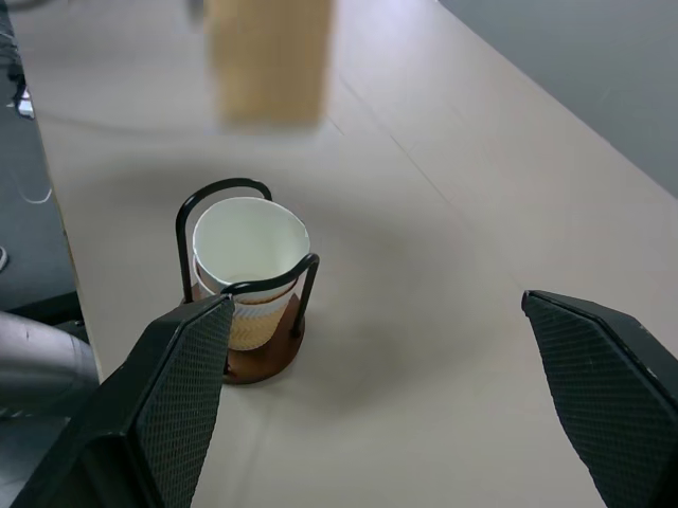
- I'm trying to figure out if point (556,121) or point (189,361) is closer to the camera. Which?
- Point (189,361)
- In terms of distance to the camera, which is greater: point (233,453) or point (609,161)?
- Point (609,161)
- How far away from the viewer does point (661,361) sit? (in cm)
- 6.6 cm
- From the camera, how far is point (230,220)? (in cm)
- 26.4 cm
